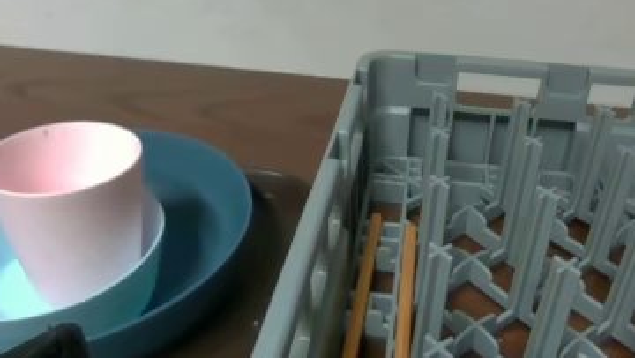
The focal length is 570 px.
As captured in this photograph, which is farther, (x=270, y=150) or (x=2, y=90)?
(x=2, y=90)

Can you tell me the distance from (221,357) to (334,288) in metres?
0.075

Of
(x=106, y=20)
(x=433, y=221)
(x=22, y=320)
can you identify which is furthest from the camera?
(x=106, y=20)

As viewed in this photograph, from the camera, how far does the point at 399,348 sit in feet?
0.936

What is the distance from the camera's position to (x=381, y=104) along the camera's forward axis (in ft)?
1.383

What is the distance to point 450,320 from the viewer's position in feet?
0.979

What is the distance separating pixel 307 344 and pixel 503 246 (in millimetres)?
183

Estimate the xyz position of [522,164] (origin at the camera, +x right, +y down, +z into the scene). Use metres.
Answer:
(0.126, -0.009, 0.341)

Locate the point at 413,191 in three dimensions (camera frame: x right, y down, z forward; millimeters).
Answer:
(70, 9, 411)

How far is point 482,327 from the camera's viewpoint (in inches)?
11.29

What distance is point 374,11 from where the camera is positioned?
1.884 feet

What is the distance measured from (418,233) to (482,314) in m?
0.072

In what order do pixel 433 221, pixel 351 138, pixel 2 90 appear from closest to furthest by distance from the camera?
1. pixel 351 138
2. pixel 433 221
3. pixel 2 90

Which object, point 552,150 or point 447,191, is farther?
point 552,150

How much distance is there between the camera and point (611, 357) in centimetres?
29.3

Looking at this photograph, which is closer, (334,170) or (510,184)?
(334,170)

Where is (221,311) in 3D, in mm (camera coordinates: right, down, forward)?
(-53, 74, 329)

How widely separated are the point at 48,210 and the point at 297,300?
138 mm

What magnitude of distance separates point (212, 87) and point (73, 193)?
0.348 m

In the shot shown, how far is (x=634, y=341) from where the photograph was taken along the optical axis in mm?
295

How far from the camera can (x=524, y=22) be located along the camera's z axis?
0.544 metres

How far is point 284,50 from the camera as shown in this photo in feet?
2.031

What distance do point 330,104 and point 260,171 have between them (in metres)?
0.156
